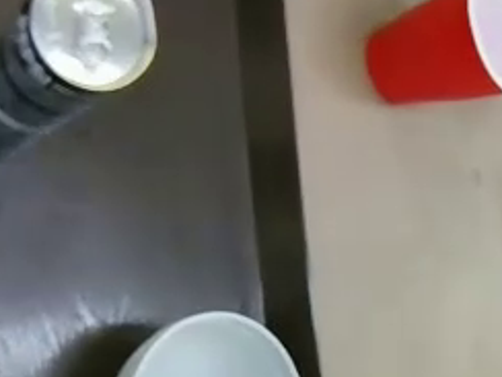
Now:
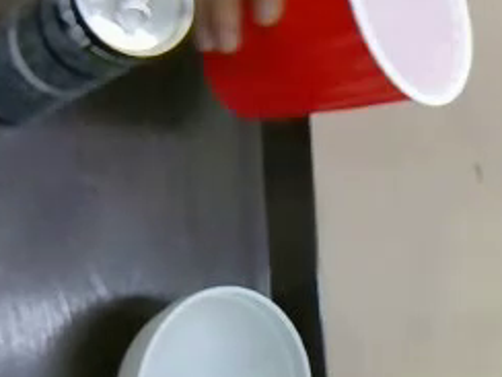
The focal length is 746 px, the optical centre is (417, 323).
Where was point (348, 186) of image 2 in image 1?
[340, 200]
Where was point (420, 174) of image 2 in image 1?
[415, 183]
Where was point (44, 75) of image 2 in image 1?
[12, 112]
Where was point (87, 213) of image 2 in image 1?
[70, 244]
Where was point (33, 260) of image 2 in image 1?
[18, 294]
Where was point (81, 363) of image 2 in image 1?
out of view
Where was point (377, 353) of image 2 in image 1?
[377, 367]
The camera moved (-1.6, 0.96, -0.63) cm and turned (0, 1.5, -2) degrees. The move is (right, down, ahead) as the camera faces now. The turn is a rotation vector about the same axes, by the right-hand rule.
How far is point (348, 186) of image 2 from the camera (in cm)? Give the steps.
Same point in image 1: (340, 200)
Lens distortion: small
With the camera's turn undone = (340, 200) rotated by (0, -1.5, 2) degrees = (325, 197)
Shift in x = 325 − 348 = -23 px
Pixels from centre = 325 − 417 = -92 px
Depth = (focal length × move right − pixels from centre × move ahead) ÷ shift = (746 × (-1.6) − (-92) × (-0.63)) ÷ (-23) = (-1193.6 − 57.96) ÷ (-23) = -1251.56 ÷ (-23) = 54.4 cm
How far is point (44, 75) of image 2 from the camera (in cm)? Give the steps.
Same point in image 1: (12, 112)
Lens distortion: too large to triangulate
Depth ≈ 26.7 cm
